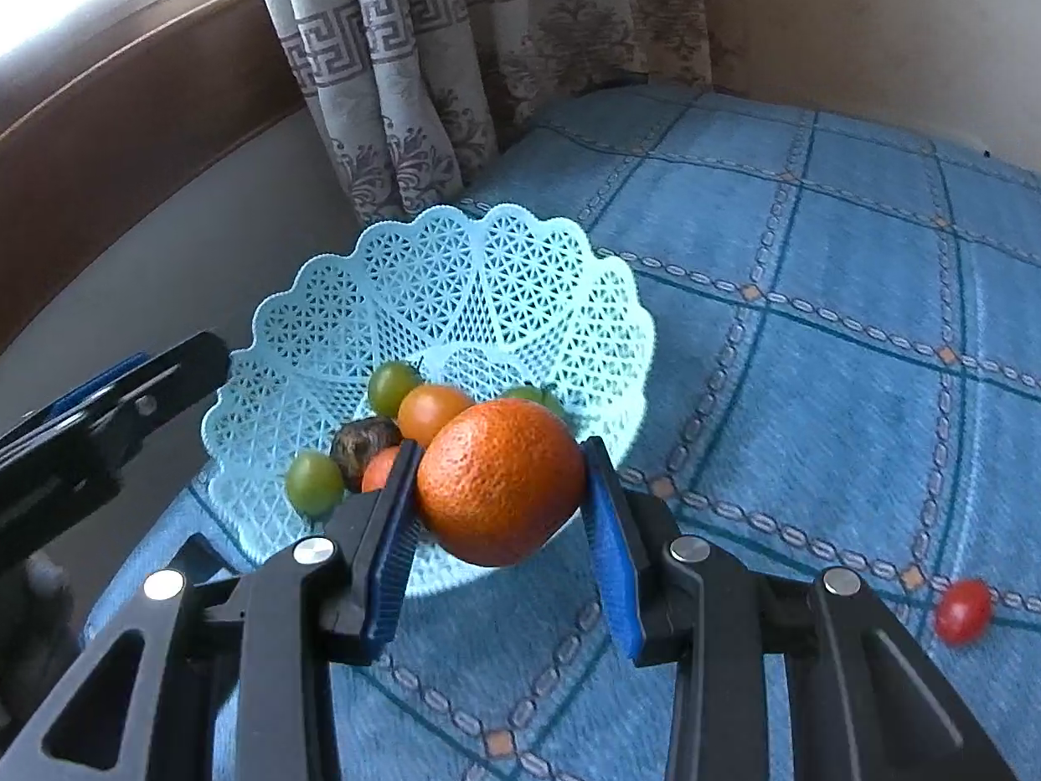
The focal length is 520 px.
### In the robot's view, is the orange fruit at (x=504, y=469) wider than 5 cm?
No.

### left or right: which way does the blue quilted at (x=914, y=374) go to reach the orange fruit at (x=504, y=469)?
Left.

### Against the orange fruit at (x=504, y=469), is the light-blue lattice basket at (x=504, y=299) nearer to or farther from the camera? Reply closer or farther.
Farther.

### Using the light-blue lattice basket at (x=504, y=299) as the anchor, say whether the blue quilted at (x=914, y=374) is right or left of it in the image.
Right.

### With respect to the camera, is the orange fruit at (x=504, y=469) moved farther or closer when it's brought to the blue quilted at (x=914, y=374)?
Farther.

